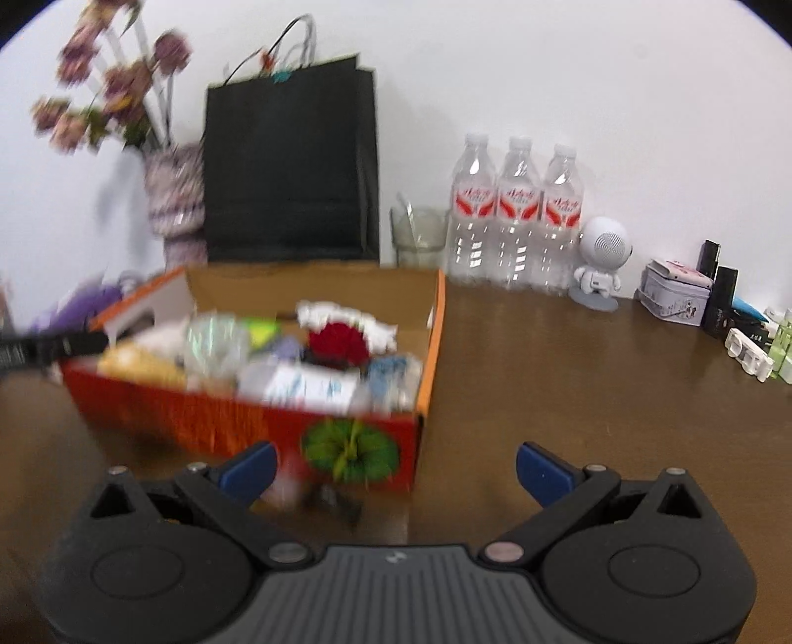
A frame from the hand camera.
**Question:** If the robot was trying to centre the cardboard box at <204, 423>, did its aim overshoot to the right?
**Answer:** yes

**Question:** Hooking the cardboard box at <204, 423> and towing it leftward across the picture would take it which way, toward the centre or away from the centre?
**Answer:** away from the centre

